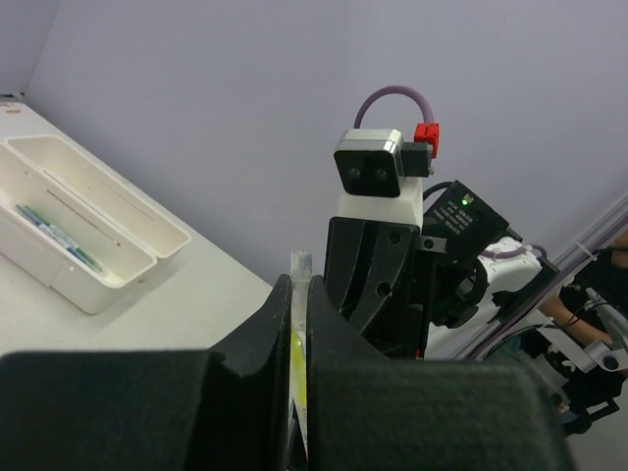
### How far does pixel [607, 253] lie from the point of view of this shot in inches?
26.7 in.

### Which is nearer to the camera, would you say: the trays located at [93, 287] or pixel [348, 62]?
The trays located at [93, 287].

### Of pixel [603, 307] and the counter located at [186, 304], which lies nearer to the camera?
The counter located at [186, 304].

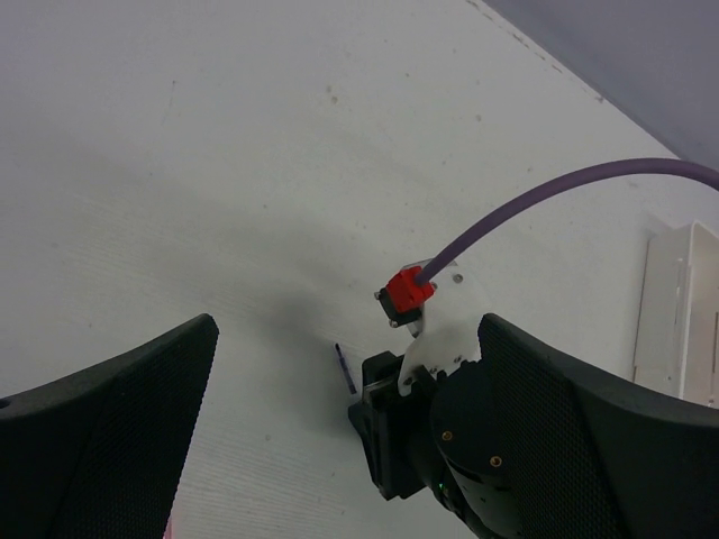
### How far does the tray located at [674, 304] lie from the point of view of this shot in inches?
21.0 in.

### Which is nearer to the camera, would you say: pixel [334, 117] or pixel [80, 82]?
Pixel [80, 82].

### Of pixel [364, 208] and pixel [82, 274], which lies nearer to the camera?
Pixel [82, 274].

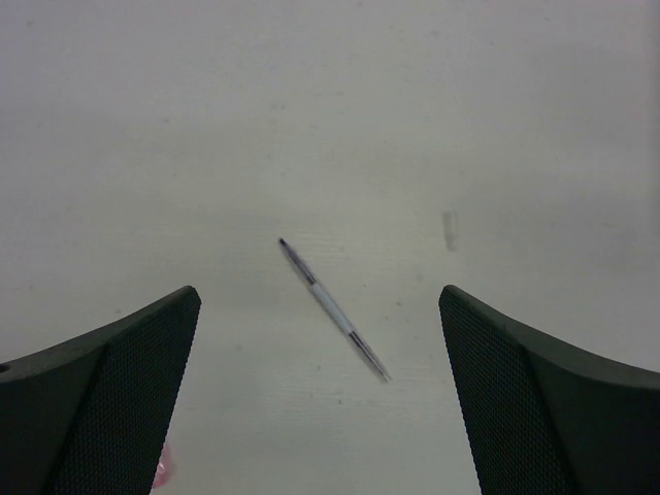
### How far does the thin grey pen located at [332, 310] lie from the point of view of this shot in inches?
12.8 in.

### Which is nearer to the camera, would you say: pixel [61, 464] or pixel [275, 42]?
Pixel [61, 464].

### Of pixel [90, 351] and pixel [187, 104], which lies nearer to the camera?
Pixel [90, 351].

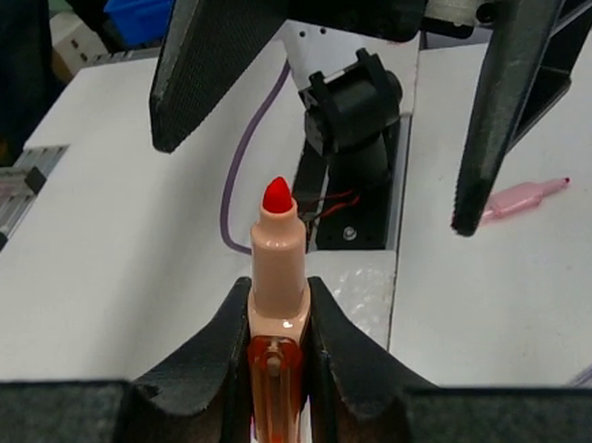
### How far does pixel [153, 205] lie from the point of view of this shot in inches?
25.8 in.

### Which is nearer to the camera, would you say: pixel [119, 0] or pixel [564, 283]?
Pixel [564, 283].

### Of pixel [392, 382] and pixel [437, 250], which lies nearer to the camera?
Pixel [392, 382].

